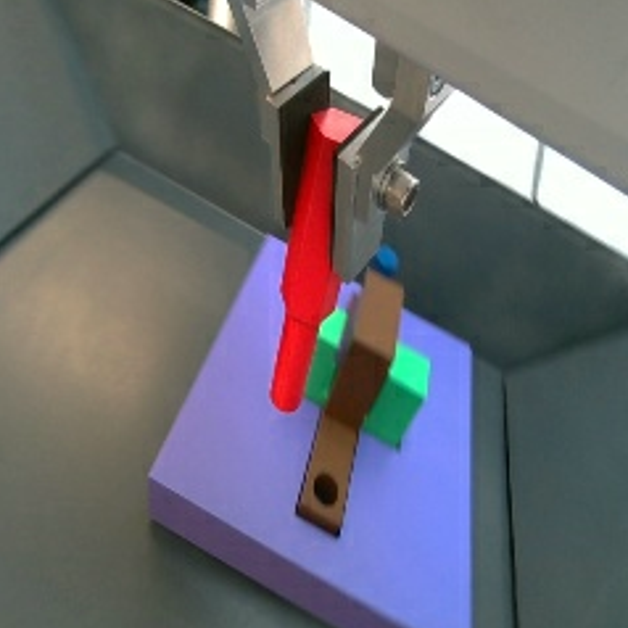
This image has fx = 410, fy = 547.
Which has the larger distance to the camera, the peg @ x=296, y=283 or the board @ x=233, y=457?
board

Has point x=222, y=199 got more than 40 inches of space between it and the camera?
No.

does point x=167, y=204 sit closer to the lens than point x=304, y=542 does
No.

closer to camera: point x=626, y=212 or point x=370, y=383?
point x=370, y=383

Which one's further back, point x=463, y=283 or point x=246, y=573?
point x=463, y=283

